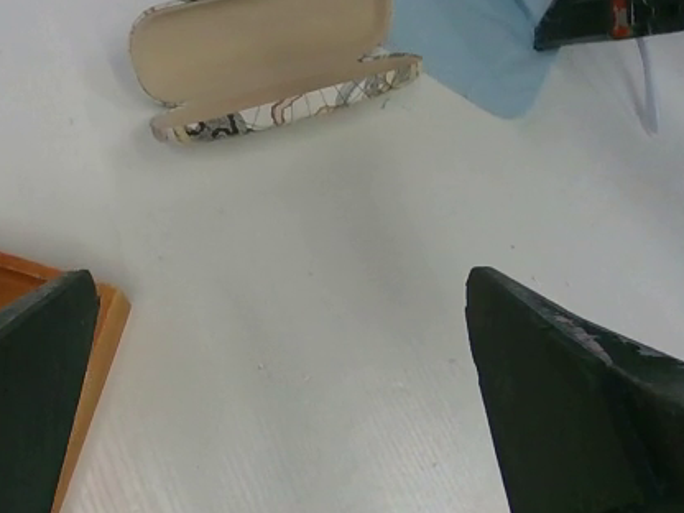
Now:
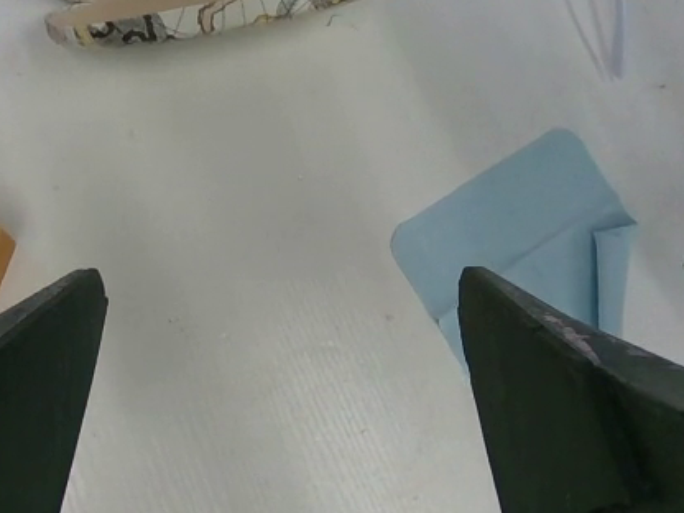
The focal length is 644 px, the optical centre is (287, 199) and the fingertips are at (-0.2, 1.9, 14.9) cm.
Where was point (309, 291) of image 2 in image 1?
[379, 339]
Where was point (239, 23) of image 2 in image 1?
[305, 115]
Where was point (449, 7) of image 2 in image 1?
[489, 83]
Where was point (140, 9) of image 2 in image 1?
[224, 109]
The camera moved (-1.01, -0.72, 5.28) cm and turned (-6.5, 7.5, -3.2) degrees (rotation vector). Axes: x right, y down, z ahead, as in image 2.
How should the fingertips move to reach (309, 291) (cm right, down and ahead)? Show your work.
In image 1: (379, 339)
Lens distortion: small
With the camera's turn undone = (379, 339) rotated by (6.5, -7.5, 3.2) degrees = (287, 265)
Parallax in y = 265 − 291 = -26 px
Pixels from centre = 265 − 199 = 66 px
Depth = (focal length × move down − pixels from centre × move ahead) ÷ parallax = (644 × (-0.72) − 66 × 5.28) ÷ (-26) = (-463.68 − 348.48) ÷ (-26) = -812.16 ÷ (-26) = 31.2 cm
Right of the camera = (x − centre x) × depth ÷ focal length = (309 − 287) × 31.2 ÷ 644 = 1.1 cm
Down from the camera = (y − centre y) × depth ÷ focal length = (291 − 199) × 31.2 ÷ 644 = 4.5 cm
From the fingertips = (right, down, depth) − fingertips = (1.1, 4.5, 31.2) − (-0.2, 1.9, 14.9) = (1.3, 2.6, 16.3) cm
Between the fingers? no
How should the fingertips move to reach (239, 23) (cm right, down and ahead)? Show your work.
In image 1: (305, 115)
Lens distortion: small
With the camera's turn undone = (305, 115) rotated by (6.5, -7.5, 3.2) degrees = (227, 37)
Parallax in y = 37 − 23 = 14 px
Pixels from centre = 37 − 199 = -162 px
Depth = (focal length × move down − pixels from centre × move ahead) ÷ parallax = (644 × (-0.72) − (-162) × 5.28) ÷ 14 = (-463.68 − (-855.36)) ÷ 14 = 391.68 ÷ 14 = 28.0 cm
Right of the camera = (x − centre x) × depth ÷ focal length = (239 − 287) × 28.0 ÷ 644 = -2.1 cm
Down from the camera = (y − centre y) × depth ÷ focal length = (23 − 199) × 28.0 ÷ 644 = -7.7 cm
From the fingertips = (right, down, depth) − fingertips = (-2.1, -7.7, 28.0) − (-0.2, 1.9, 14.9) = (-1.9, -9.6, 13.1) cm
Between the fingers? no
